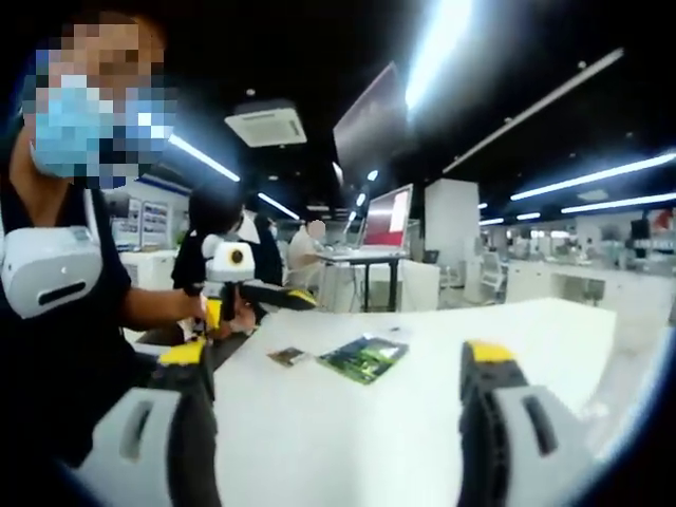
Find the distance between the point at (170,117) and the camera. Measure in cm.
Depth: 203.8 cm.

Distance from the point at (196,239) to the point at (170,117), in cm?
Around 284.3 cm, point to point.

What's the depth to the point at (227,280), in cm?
32.5 cm from the camera.

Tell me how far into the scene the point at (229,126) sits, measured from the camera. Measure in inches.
Close to 95.2 in.

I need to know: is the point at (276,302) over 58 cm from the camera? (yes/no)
no

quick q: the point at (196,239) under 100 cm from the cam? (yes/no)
yes

